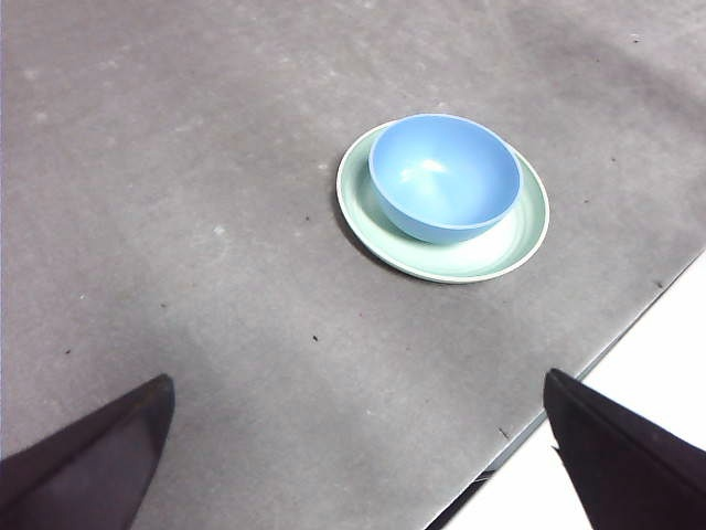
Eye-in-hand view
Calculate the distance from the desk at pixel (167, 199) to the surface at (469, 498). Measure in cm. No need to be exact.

35

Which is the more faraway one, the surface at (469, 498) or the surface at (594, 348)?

surface at (594, 348)

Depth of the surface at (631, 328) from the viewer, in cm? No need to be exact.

44

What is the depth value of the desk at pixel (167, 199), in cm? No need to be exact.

46

